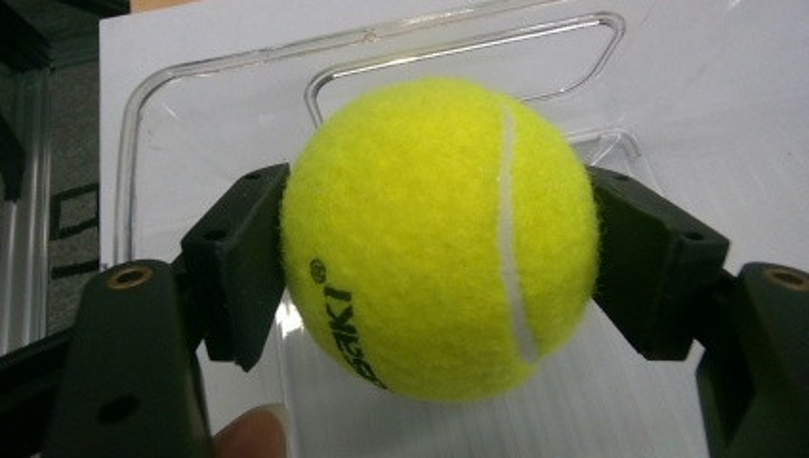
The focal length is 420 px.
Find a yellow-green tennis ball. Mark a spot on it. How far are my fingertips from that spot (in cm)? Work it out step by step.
Where the fingertips would meet: at (422, 211), depth ~ 10.8 cm
Yellow-green tennis ball: at (439, 224), depth ~ 7.0 cm
Forward = object depth - fingertip depth = 7.0 - 10.8 = -3.8 cm
Right of the fingertips ~ 0.1 cm
Down from the fingertips ~ 0.4 cm
Total distance = sqrt(forward**2 + right**2 + down**2) = sqrt((-3.8)**2 + 0.1**2 + 0.4**2) = 3.8 cm
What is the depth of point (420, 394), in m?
0.08
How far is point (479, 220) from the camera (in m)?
0.07
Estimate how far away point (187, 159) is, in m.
0.18
